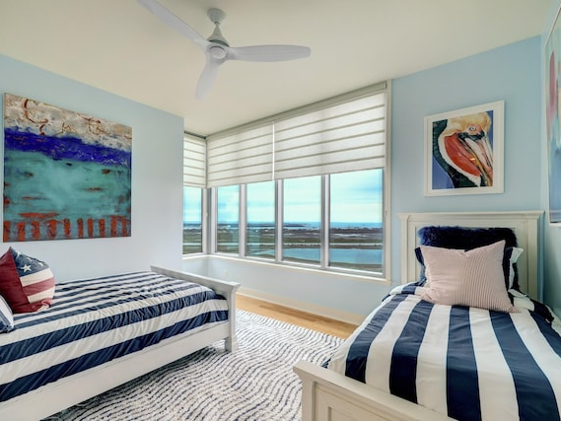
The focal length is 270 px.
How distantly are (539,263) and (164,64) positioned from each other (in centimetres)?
344

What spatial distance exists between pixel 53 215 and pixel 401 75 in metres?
3.61

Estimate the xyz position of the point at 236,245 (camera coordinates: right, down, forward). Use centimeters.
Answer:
(-71, 57, 430)

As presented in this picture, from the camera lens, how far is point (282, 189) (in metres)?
3.77

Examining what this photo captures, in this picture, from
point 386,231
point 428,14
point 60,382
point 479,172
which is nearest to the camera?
point 60,382

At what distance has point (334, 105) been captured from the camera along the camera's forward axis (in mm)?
3095

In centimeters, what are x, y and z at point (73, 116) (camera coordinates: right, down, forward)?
(-209, -94, 268)

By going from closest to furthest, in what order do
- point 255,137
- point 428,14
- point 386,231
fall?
point 428,14 < point 386,231 < point 255,137

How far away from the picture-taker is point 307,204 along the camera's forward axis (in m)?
3.56

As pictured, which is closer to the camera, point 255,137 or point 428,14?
point 428,14

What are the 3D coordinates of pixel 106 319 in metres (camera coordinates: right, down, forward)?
(-1.11, 0.70, 1.71)

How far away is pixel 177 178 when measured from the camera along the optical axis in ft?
12.2

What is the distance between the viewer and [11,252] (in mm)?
1820

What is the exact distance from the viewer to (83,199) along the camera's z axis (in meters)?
2.76

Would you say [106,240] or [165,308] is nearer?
[165,308]

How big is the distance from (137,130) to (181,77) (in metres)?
1.02

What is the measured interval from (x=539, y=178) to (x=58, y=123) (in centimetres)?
418

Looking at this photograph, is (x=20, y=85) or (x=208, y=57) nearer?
(x=208, y=57)

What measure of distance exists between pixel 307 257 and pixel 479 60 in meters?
2.60

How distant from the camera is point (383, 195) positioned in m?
2.91

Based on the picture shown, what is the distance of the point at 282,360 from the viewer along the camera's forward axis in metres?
2.24

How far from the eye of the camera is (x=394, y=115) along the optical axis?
2723mm

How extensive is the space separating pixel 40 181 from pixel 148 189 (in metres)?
1.06
